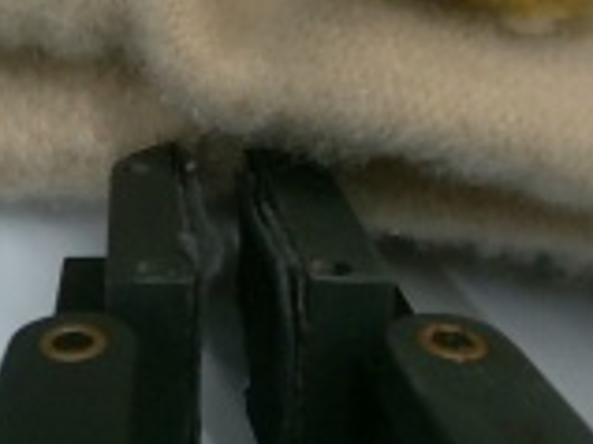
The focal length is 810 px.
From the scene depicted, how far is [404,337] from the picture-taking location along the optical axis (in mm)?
73

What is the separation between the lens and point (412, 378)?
0.07m

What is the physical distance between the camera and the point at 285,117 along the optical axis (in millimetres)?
86

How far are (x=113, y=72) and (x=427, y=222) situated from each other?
0.136ft

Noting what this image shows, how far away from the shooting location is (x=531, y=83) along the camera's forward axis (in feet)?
0.30

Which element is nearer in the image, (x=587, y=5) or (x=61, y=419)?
(x=61, y=419)

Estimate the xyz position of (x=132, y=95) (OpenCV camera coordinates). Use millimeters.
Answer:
(-20, -15, 95)

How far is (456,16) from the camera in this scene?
0.09 metres

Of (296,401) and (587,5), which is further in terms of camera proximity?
(587,5)

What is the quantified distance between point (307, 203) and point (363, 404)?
0.070ft

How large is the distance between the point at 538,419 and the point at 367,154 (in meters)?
0.04

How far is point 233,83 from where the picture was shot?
0.276ft

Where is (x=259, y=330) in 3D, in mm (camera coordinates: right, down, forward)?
(-4, 11, 88)

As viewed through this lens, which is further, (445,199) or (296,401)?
(445,199)

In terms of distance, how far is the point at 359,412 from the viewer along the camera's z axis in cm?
7.9

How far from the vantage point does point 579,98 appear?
0.335ft

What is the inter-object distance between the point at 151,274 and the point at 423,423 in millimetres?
27

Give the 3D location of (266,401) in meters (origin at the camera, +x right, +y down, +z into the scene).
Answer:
(-0.003, 0.018, 0.085)

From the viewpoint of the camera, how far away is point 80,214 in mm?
121
